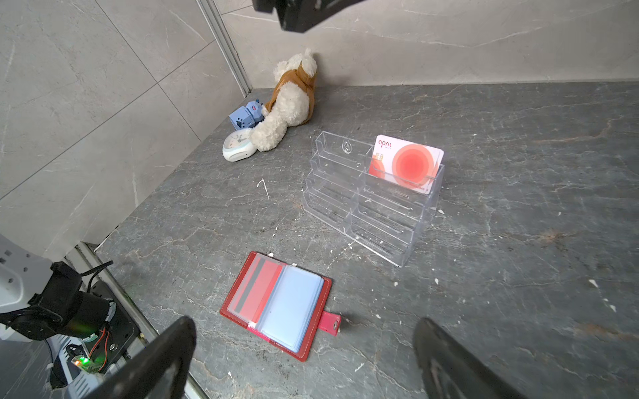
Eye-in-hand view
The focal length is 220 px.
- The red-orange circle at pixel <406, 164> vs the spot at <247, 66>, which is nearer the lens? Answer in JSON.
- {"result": "red-orange circle at pixel <406, 164>"}
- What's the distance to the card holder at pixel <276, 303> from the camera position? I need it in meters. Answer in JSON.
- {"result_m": 0.332}
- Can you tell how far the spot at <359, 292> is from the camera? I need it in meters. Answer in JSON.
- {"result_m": 0.314}
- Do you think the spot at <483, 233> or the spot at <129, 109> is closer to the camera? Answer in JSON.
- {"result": "spot at <483, 233>"}
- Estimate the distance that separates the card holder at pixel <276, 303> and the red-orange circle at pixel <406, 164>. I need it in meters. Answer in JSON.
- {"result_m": 0.262}
